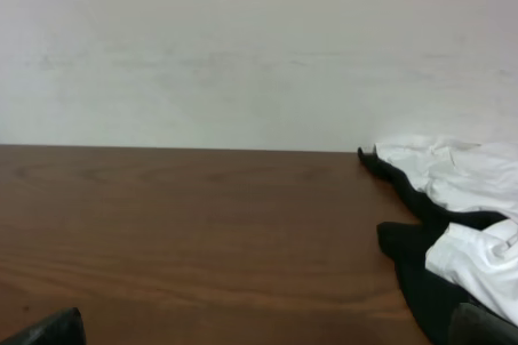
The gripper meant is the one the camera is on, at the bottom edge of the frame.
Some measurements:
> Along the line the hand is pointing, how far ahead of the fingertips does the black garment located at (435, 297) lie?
around 7 inches
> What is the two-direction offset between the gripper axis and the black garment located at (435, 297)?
6 inches to the right / 6 inches down
